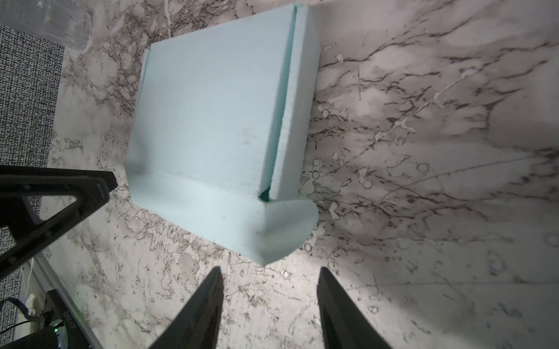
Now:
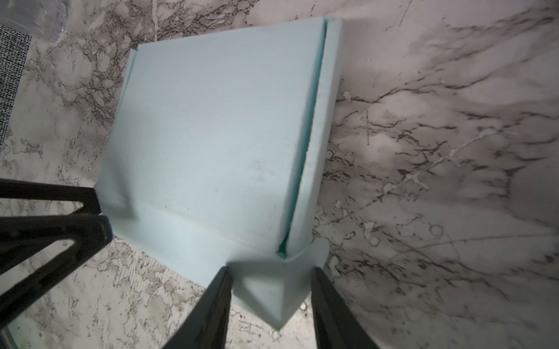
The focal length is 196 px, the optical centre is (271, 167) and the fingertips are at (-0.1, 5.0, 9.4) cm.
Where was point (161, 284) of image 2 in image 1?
[188, 244]
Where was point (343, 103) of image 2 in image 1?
[336, 65]
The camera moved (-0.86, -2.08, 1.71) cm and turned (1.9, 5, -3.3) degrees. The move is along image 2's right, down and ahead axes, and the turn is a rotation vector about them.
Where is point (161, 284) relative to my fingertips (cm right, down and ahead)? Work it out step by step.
In image 1: (188, 244)
Lens distortion: small
Corrected for the turn = (188, 244) rotated by (-1.9, -5, 3.3) degrees = (161, 249)
Shift in y = 249 − 284 = -35 px
Pixels from centre = 249 − 167 = 82 px
Depth = (focal length × move down − pixels from centre × move ahead) ÷ shift = (196 × (-2.08) − 82 × 1.71) ÷ (-35) = (-407.68 − 140.22) ÷ (-35) = -547.9 ÷ (-35) = 15.7 cm
Right of the camera ≈ -8.8 cm
Down from the camera ≈ 8.8 cm
From the fingertips = (right, down, depth) − fingertips = (-8.8, 8.8, 15.7) − (-0.1, 5.0, 9.4) = (-8.7, 3.8, 6.3) cm
If I closed now, would that point be between the fingertips? no
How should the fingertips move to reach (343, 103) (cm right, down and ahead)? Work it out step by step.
In image 1: (336, 65)
Lens distortion: small, but non-square pixels can throw off triangulation
Estimated depth ≈ 12.3 cm
Right of the camera ≈ 4.5 cm
Down from the camera ≈ -3.8 cm
From the fingertips = (right, down, depth) − fingertips = (4.5, -3.8, 12.3) − (-0.1, 5.0, 9.4) = (4.6, -8.8, 2.9) cm
If I closed now, would that point be between the fingertips? no
